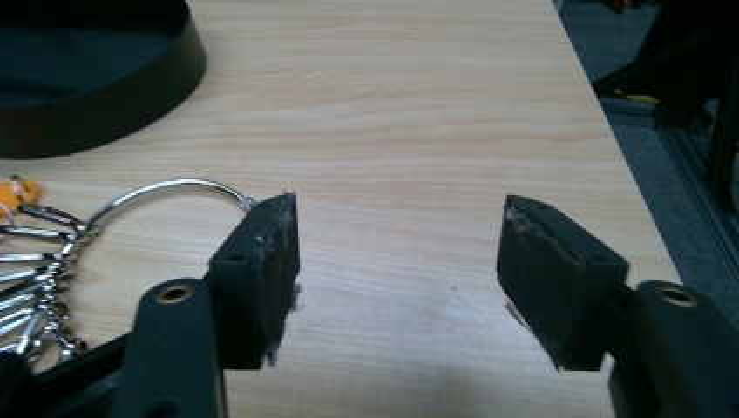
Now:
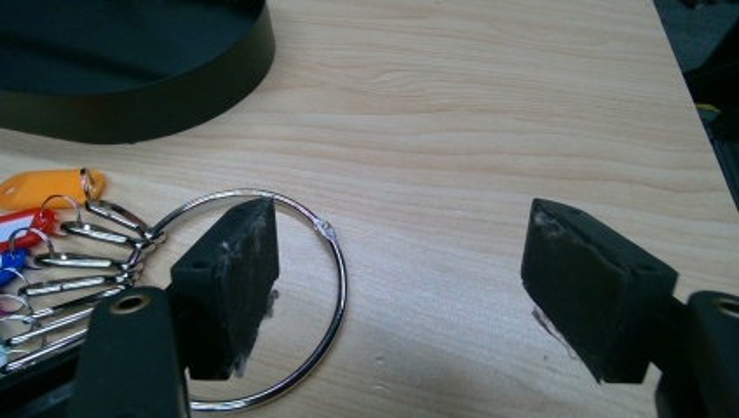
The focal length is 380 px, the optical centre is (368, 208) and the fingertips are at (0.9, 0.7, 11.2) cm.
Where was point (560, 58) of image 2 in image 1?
[468, 45]
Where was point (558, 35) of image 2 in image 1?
[466, 27]
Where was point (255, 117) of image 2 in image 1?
[188, 121]
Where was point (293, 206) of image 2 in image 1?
[222, 189]
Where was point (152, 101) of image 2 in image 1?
[84, 111]
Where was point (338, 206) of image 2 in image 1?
[264, 186]
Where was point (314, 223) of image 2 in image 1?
[240, 201]
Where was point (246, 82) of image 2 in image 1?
[177, 90]
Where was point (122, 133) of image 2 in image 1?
[57, 145]
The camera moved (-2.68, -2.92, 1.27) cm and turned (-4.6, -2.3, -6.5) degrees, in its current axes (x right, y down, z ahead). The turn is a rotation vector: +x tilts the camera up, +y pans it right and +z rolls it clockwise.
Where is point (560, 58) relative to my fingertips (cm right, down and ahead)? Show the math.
Match in image 1: (468, 45)
Lens distortion: small
Without the rotation = (468, 45) rotated by (4.6, 2.3, 6.5) degrees = (509, 19)
Parallax in x = 509 - 560 = -51 px
Pixels from centre = 509 - 368 = 141 px
Depth = (focal length × move right - pixels from centre × move ahead) / parallax = (380 × (-2.68) - 141 × 1.27) / (-51) = (-1018.4 - 179.07) / (-51) = -1197.47 / (-51) = 23.5 cm
Right of the camera = (x - centre x) × depth / focal length = (560 - 368) × 23.5 / 380 = 11.9 cm
Down from the camera = (y - centre y) × depth / focal length = (58 - 208) × 23.5 / 380 = -9.3 cm
Offset = (right, down, depth) - fingertips = (11.9, -9.3, 23.5) - (0.9, 0.7, 11.2) = (11.0, -10.0, 12.3) cm
Between the fingers? no
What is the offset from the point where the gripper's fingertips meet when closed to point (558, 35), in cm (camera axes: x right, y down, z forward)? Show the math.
Match in image 1: (466, 27)
Lens distortion: small
Without the rotation = (466, 27) rotated by (4.6, 2.3, 6.5) degrees = (510, 0)
Parallax in x = 510 - 558 = -48 px
Pixels from centre = 510 - 368 = 142 px
Depth = (focal length × move right - pixels from centre × move ahead) / parallax = (380 × (-2.68) - 142 × 1.27) / (-48) = (-1018.4 - 180.34) / (-48) = -1198.74 / (-48) = 25.0 cm
Right of the camera ≈ 12.6 cm
Down from the camera ≈ -11.5 cm
Offset = (right, down, depth) - fingertips = (12.6, -11.5, 25.0) - (0.9, 0.7, 11.2) = (11.7, -12.2, 13.8) cm
Between the fingers? no
